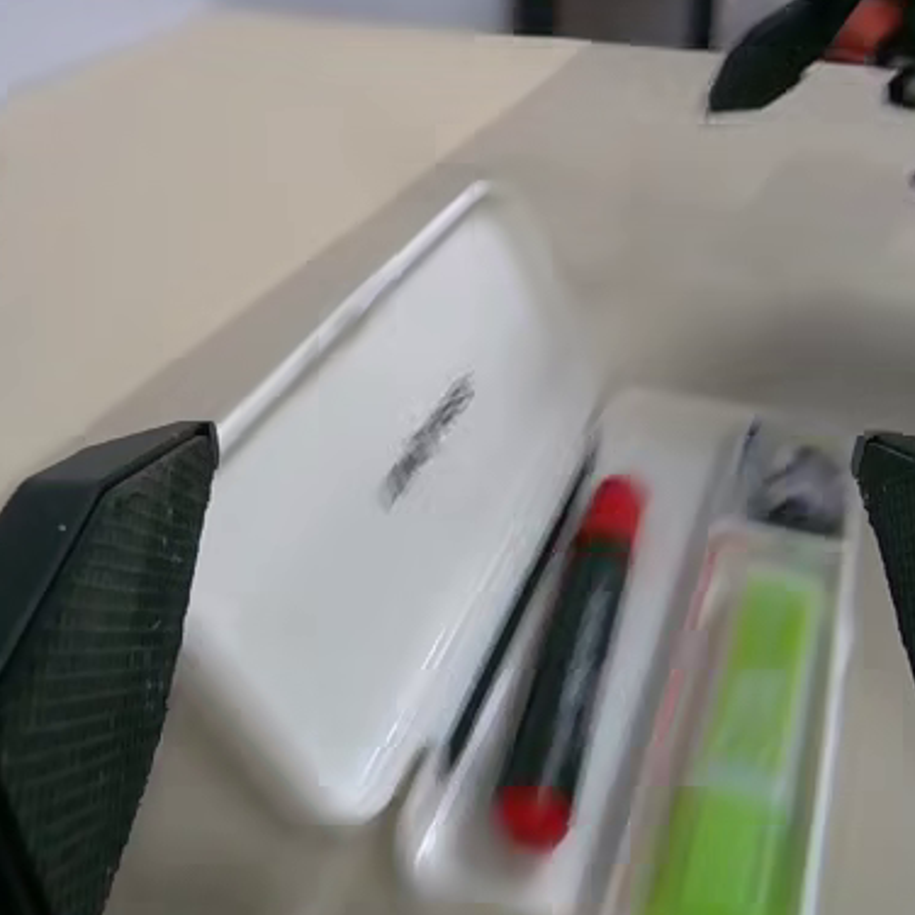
farther item, the dark printed logo vs the red marker at (x=541, y=772) - the dark printed logo
Euclidean distance the lime-green marker at (x=721, y=913) to the dark printed logo at (x=429, y=439) - 0.13 m
camera-to-lime-green marker at (x=721, y=913) distance - 0.19 m
